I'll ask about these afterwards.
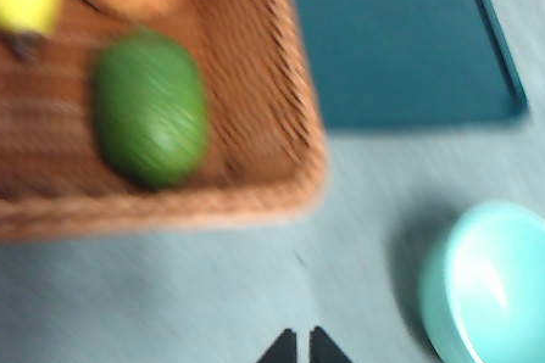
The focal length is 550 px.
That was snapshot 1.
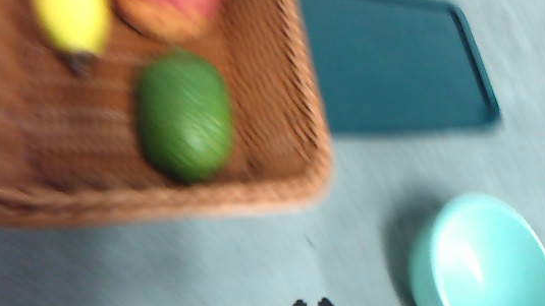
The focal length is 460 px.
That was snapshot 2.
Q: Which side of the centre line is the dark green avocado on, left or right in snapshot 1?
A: Left
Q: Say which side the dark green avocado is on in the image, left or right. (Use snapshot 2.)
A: Left
